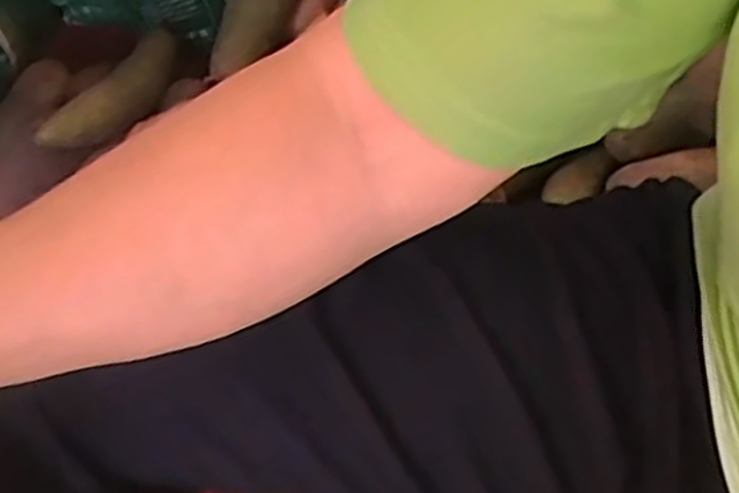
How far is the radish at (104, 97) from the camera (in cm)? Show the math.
Opposite edges: (43, 147), (173, 36)
True size: about 17.7 cm
Size in pixels = sqrt((173 - 43)^2 + (147 - 36)^2) = 171 px
Focal length: about 840 px
Depth = focal length * true size / size in pixels = 840 * 17.7 / 171 = 86.9 cm
